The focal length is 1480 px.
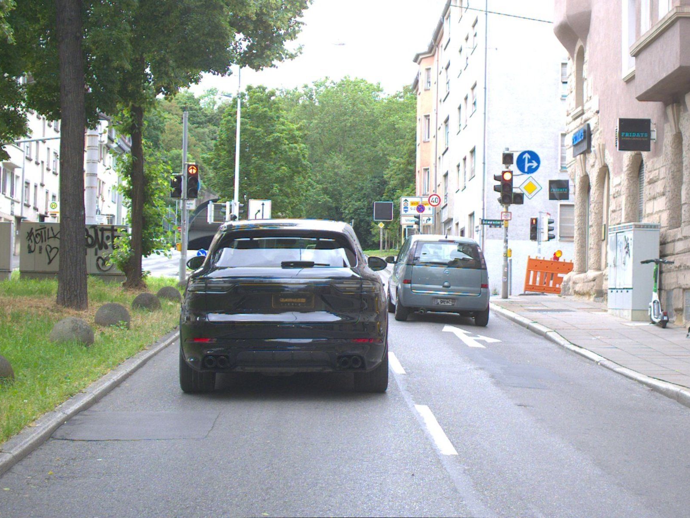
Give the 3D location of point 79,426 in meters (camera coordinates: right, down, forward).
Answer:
(-2.05, 1.29, 11.45)

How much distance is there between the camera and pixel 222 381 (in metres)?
13.8

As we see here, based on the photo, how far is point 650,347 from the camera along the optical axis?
22.1m

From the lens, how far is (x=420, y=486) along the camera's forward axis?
909 centimetres

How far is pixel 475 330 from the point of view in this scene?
24.6 m

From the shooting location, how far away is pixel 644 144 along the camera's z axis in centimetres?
2820

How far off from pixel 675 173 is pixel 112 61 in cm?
1065

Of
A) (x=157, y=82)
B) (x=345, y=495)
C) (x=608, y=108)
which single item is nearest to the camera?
(x=345, y=495)

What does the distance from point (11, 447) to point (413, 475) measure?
2.68 meters

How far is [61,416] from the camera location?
37.7 ft

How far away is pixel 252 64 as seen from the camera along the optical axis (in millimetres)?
29400

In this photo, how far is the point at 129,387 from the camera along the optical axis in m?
14.5

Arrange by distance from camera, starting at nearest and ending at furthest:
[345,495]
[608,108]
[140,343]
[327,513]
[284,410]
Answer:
[327,513]
[345,495]
[284,410]
[140,343]
[608,108]

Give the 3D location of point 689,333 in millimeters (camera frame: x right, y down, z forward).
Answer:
(5647, 1206, 24173)

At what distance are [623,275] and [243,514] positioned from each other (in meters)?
21.6

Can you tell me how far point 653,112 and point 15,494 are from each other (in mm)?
22909

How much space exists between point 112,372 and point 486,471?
6133mm

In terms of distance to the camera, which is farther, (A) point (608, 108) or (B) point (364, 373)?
(A) point (608, 108)

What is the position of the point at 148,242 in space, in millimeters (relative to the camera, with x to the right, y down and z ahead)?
(-3998, -336, 30052)

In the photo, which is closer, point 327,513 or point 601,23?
point 327,513

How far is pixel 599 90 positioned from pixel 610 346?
1419 centimetres

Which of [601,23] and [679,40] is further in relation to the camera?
[601,23]

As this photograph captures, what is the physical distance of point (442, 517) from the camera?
802 centimetres
